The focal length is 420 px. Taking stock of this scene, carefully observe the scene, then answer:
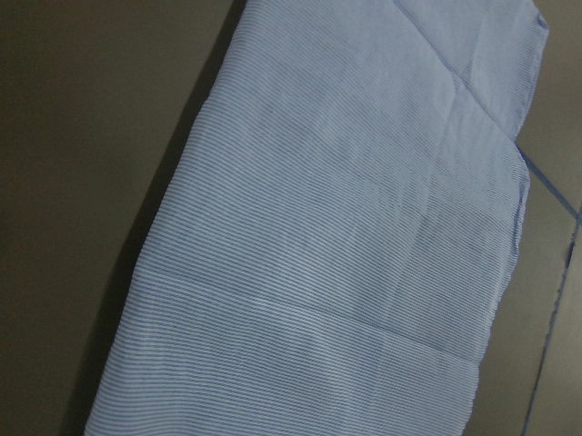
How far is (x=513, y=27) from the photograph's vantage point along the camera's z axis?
18.13 inches

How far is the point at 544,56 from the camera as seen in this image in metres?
0.520

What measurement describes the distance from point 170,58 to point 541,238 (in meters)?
0.509

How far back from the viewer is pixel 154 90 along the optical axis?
25.3 centimetres

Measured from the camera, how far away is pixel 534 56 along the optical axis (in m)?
0.490

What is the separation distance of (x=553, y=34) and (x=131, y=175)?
550 millimetres

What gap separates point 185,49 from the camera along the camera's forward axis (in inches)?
10.27

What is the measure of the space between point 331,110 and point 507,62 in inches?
10.25

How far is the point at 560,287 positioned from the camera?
23.39 inches

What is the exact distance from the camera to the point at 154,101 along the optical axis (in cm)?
25.3

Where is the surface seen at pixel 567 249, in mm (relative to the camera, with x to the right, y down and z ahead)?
(393, 41, 600)

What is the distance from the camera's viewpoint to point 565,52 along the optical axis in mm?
552

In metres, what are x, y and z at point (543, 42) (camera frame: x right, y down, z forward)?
(0.301, -0.214, 0.503)

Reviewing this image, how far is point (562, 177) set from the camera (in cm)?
57.3

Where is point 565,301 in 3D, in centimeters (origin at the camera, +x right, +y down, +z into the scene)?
(39.4, 11.6, 60.7)

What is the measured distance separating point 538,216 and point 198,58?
47.4 cm
